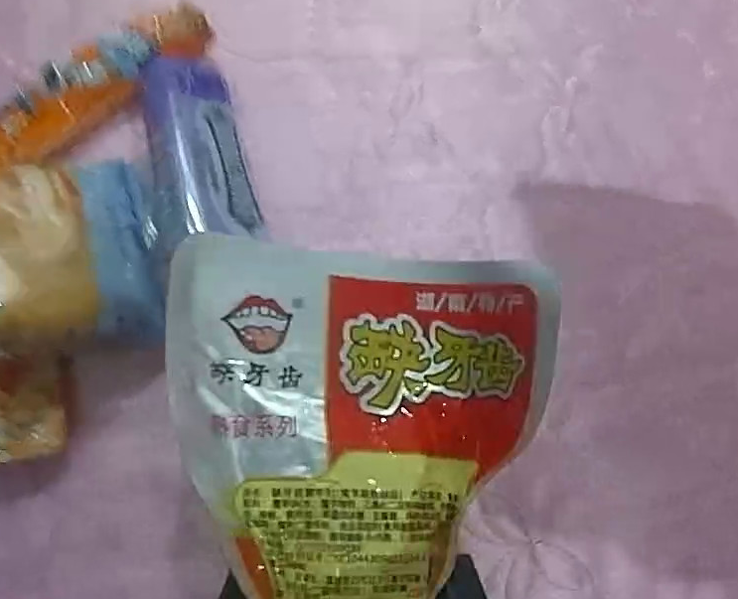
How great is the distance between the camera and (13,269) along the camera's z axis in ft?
0.42

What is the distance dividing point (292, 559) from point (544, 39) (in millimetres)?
226

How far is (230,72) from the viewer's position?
205mm

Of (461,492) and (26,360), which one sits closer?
(461,492)

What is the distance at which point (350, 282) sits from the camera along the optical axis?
11.1cm

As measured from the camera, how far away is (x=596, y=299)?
173 millimetres

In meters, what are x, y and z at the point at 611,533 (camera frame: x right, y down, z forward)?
(0.063, 0.058, 0.140)

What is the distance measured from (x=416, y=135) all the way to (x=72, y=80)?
115 mm

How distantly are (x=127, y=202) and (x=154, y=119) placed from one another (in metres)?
0.03

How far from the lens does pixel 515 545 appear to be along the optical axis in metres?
0.14

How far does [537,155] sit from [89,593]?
0.19 meters

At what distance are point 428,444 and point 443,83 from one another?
0.15 meters

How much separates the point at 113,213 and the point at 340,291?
7.3cm

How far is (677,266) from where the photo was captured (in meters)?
0.18

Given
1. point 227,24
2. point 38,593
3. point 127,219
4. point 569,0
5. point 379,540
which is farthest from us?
point 569,0

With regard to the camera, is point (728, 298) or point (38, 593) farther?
point (728, 298)

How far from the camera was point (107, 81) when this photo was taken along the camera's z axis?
0.18 meters

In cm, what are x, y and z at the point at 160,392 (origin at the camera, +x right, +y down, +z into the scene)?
(-5.3, 2.3, 14.7)

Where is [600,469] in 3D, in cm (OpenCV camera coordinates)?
(6.2, 4.3, 14.8)

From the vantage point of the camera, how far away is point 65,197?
143mm

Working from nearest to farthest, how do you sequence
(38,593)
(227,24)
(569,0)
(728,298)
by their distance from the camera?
(38,593) < (728,298) < (227,24) < (569,0)

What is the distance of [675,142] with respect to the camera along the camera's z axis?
214mm

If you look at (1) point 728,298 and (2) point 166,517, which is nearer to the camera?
(2) point 166,517
